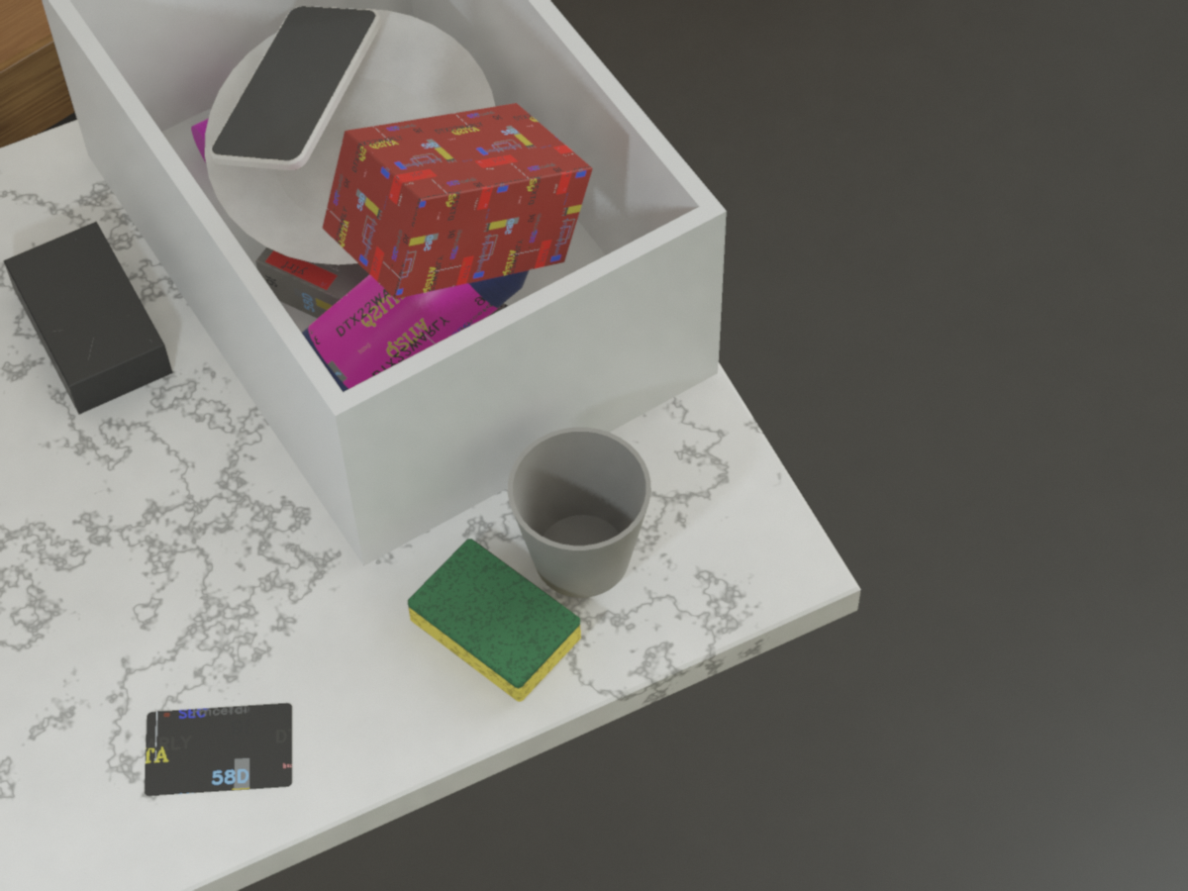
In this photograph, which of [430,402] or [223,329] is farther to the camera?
[223,329]

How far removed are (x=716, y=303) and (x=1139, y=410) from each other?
1.20 m

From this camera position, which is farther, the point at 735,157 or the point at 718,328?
the point at 735,157

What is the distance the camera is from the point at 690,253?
144.6cm

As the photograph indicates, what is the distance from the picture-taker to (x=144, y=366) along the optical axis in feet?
5.12

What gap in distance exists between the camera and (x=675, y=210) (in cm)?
147.1

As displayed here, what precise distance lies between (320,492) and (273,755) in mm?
172

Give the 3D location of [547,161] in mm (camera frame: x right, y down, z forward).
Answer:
(-27, -165, 1431)

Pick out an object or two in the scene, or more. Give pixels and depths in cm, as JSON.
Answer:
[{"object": "card", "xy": [219, 749], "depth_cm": 144.0}, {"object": "sponge", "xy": [494, 619], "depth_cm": 145.7}]

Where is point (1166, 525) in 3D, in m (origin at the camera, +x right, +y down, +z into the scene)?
(0.586, 0.081, 2.522)

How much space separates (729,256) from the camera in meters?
2.71

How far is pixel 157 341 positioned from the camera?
155.5 cm

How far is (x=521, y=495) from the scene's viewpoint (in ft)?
4.79

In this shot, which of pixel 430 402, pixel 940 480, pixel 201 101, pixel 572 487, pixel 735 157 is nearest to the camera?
pixel 430 402

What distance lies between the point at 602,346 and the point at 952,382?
1.21 m

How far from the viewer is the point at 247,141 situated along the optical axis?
1552 mm

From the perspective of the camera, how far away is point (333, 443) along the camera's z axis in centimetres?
140.3

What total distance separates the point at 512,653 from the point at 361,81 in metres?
0.42
